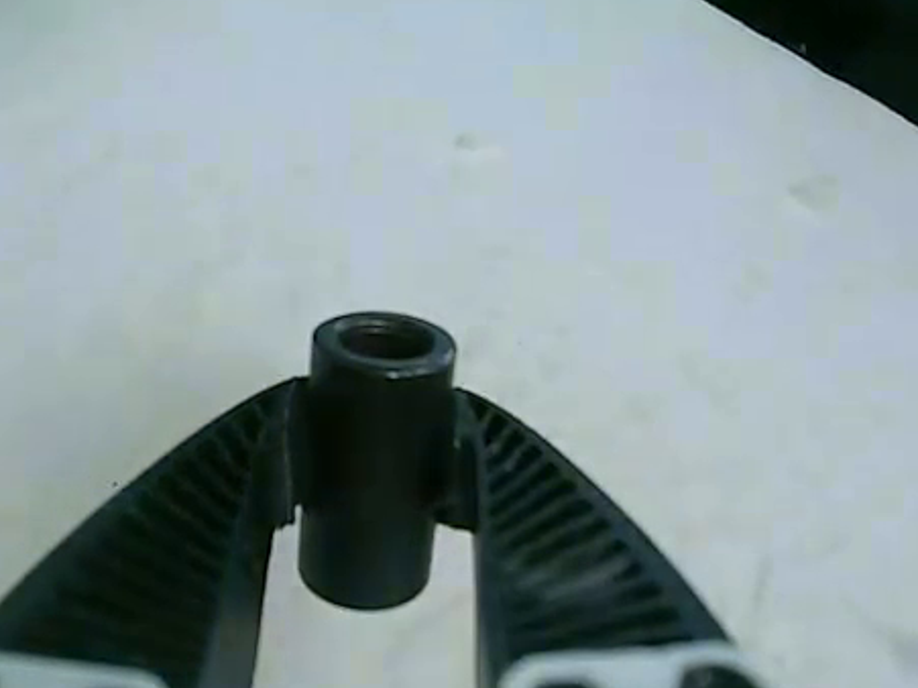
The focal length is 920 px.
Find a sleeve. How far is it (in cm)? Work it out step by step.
Location: (379, 467)
Opposite edges: (351, 607), (390, 312)
Size in the image = sqrt((390 - 351)^2 + (607 - 312)^2) = 298 px
Physical size ≈ 4.3 cm
Distance from the camera = focal length * physical size / size in the image = 920 * 4.3 / 298 = 13.3 cm
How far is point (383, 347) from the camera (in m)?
0.137
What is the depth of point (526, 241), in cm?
31.5
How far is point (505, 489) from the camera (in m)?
0.108
